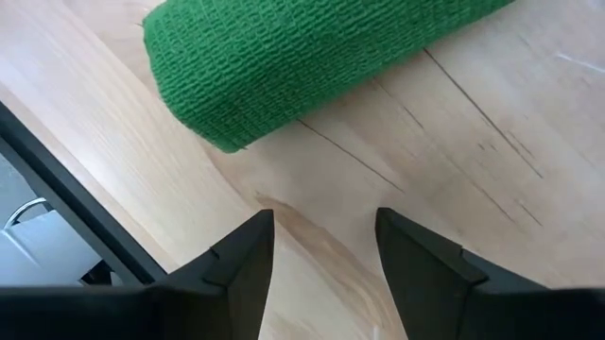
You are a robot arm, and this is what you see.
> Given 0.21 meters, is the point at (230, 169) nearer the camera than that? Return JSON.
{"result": true}
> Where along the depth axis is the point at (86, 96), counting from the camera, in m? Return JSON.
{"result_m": 0.124}
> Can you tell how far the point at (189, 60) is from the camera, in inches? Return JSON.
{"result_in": 2.8}
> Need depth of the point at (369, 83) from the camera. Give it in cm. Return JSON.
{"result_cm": 10.2}
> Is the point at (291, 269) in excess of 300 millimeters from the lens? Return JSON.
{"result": false}
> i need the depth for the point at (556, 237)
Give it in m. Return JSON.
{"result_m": 0.099}
